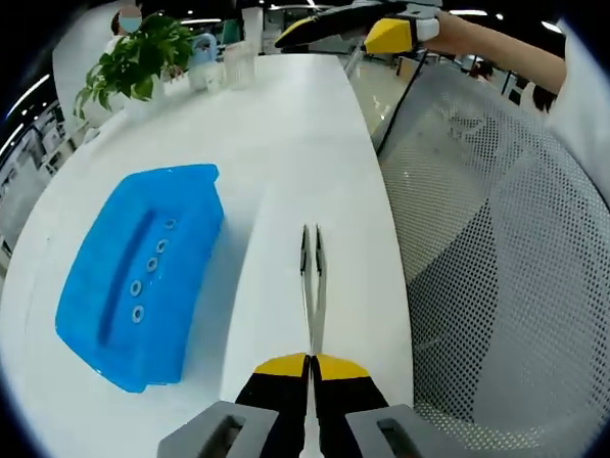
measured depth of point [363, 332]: 13.0 centimetres.
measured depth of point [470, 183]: 13.7 centimetres.
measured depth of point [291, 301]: 14.5 centimetres.
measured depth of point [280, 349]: 12.3 centimetres.
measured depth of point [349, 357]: 12.0 centimetres.
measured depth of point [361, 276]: 15.6 centimetres.
